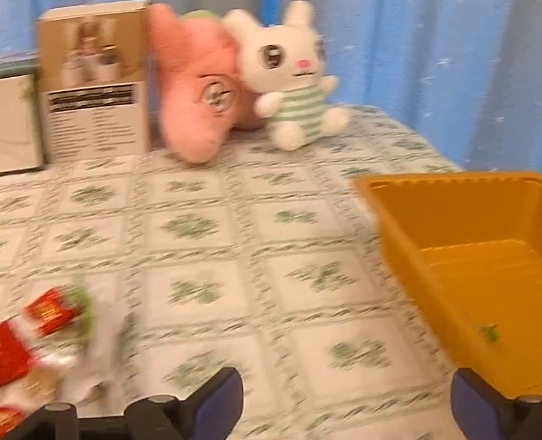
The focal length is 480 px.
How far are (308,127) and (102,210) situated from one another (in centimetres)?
26.4

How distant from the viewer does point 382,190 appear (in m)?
0.39

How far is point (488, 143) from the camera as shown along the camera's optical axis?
0.86 meters

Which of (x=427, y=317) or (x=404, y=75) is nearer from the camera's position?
(x=427, y=317)

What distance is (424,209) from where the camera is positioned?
0.40 m

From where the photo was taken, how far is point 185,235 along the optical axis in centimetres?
41.2

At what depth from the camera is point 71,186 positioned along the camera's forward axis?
19.62 inches

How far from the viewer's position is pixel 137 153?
0.57 metres

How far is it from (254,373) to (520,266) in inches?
10.44

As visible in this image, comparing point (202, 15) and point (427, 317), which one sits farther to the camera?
point (202, 15)

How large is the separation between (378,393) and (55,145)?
476mm

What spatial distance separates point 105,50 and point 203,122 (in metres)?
0.15

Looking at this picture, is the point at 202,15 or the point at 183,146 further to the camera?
the point at 202,15

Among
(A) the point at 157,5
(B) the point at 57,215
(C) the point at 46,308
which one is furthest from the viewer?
(A) the point at 157,5

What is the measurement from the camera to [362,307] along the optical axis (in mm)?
340

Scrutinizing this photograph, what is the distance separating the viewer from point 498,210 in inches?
16.35

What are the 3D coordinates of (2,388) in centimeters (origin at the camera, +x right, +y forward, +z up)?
(-18.0, 26.2, -10.3)

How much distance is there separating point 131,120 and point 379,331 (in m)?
0.40

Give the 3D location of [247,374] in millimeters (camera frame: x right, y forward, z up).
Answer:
(-17, 286, -95)

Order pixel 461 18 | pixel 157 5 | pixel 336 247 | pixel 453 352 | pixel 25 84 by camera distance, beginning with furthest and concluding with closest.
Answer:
pixel 461 18
pixel 157 5
pixel 25 84
pixel 336 247
pixel 453 352

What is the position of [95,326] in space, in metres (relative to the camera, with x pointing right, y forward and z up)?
(-0.112, 0.281, -0.064)

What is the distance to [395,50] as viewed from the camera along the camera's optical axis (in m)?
0.79

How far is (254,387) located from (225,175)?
28.9 cm
